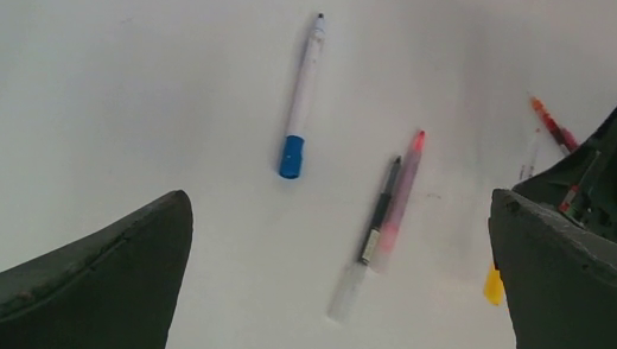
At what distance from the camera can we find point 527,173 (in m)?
0.49

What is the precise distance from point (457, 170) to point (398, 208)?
0.260 ft

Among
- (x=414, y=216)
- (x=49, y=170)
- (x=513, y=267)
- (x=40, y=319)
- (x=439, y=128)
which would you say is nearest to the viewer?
(x=40, y=319)

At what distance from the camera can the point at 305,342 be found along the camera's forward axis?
1.235 feet

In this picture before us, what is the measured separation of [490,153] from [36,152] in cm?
38.5

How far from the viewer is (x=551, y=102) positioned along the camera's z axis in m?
0.54

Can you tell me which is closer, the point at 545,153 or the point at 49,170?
the point at 49,170

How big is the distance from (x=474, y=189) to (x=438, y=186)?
38 mm

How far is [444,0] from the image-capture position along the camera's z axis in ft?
1.76

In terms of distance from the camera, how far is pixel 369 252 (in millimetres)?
408

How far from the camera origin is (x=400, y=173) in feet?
1.45

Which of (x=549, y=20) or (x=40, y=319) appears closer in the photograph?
(x=40, y=319)

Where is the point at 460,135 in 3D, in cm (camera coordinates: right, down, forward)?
(14.8, -3.7, 48.2)

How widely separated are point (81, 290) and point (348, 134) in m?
0.36

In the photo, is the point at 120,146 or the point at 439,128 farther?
the point at 439,128

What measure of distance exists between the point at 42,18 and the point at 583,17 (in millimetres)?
596

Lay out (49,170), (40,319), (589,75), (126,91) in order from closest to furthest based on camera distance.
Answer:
(40,319) < (49,170) < (126,91) < (589,75)

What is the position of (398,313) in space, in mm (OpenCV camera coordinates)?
(71, 109, 405)

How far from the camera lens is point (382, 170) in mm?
442

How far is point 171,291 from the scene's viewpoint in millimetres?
137

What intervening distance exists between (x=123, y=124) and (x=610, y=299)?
0.36 m

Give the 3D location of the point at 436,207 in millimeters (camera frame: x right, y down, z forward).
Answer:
(113, 28, 447)

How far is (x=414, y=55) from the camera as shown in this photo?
1.629 feet
